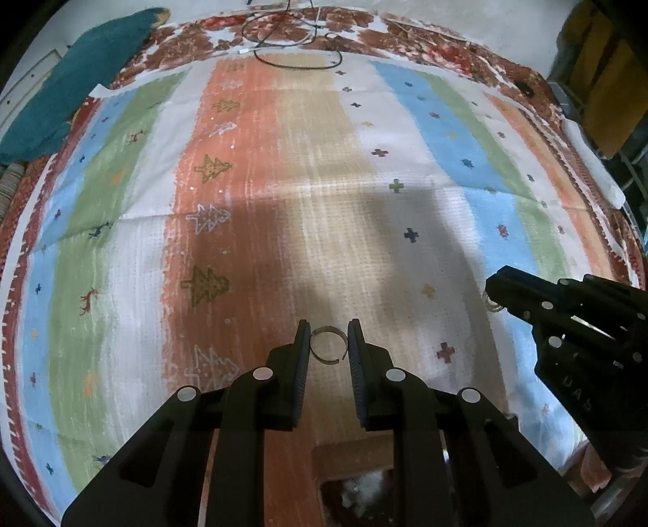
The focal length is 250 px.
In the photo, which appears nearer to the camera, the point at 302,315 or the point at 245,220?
the point at 302,315

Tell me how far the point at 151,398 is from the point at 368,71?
1.917 feet

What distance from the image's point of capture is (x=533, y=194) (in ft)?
1.02

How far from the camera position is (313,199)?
23.2 cm

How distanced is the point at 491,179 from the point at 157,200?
425mm

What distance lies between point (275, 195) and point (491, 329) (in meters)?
0.25

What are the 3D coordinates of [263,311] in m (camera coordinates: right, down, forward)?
(-0.049, 0.034, 0.185)

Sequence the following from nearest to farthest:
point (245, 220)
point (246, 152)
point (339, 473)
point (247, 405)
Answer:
1. point (247, 405)
2. point (339, 473)
3. point (245, 220)
4. point (246, 152)

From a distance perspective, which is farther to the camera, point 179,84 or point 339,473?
point 179,84

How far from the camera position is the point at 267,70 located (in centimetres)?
32.9

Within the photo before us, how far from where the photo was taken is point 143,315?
0.537 ft

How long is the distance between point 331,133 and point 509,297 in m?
0.26

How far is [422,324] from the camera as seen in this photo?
200 mm

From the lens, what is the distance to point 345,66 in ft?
1.21

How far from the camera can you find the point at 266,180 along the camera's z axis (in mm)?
234

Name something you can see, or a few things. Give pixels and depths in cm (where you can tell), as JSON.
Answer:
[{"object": "teal cushion", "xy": [77, 81]}, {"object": "black cable", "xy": [294, 68]}, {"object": "thin open metal ring", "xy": [329, 343]}, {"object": "brown box", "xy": [357, 466], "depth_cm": 14.3}, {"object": "striped cloth", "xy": [324, 203], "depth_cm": 23.2}, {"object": "ornate ring", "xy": [491, 304]}]

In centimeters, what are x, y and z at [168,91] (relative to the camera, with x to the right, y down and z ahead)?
(-28.6, -31.6, 29.2)

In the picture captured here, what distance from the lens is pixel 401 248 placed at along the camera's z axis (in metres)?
0.23
